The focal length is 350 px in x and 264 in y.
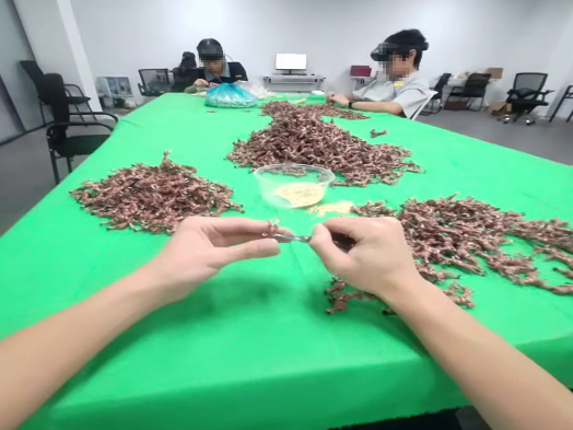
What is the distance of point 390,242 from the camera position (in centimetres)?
30.5

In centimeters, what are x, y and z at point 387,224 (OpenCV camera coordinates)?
(9.0, 1.2, 31.2)

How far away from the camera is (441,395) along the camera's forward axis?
0.39 m

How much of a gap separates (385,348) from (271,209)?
348 mm

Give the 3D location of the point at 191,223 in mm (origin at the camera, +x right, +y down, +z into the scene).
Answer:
(-90, 12, 324)

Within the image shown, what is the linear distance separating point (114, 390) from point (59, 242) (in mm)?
290

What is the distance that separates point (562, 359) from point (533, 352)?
0.07m

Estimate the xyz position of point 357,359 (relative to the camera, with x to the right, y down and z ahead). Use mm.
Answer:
(61, 165, 291)

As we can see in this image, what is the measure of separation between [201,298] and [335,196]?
382 mm

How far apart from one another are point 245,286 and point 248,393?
0.14 meters

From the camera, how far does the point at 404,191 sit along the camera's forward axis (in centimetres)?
69.2

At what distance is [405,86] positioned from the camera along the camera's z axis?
1.87 m

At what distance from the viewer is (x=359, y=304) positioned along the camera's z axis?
35.7 centimetres

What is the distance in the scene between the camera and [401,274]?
30.4cm

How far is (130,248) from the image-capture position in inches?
17.84

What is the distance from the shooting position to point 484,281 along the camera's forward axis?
0.41 meters

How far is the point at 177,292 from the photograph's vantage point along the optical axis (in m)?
0.29
